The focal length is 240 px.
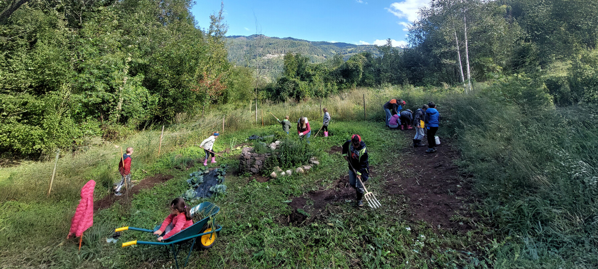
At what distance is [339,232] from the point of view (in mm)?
3975

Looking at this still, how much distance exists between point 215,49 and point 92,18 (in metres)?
6.95

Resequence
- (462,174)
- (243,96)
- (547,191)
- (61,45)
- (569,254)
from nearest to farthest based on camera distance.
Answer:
1. (569,254)
2. (547,191)
3. (462,174)
4. (61,45)
5. (243,96)

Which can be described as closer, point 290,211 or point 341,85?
point 290,211

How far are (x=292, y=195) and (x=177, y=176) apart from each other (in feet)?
12.4

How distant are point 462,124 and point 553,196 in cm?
521

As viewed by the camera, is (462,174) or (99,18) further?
(99,18)

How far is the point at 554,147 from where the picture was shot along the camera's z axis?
4262mm

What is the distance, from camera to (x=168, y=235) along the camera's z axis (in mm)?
3389

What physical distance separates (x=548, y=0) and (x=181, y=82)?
21.7 meters

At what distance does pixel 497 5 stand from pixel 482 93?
59.7ft

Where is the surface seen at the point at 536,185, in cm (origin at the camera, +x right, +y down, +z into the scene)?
(386, 83, 393)

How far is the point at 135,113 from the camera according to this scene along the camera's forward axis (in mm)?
11398

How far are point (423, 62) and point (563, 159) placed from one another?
967 inches

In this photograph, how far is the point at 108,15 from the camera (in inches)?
467

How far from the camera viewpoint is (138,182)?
6.84 metres

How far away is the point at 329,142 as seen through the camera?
33.0 feet

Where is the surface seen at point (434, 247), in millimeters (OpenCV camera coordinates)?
(1973, 1649, 3521)

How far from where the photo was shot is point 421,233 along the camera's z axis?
3834mm

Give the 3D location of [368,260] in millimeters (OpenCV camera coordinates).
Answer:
(949, 1731, 3309)

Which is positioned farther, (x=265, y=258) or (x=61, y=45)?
(x=61, y=45)

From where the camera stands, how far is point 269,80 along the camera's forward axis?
29.0 meters

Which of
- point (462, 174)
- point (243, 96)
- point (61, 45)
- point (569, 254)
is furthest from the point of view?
point (243, 96)
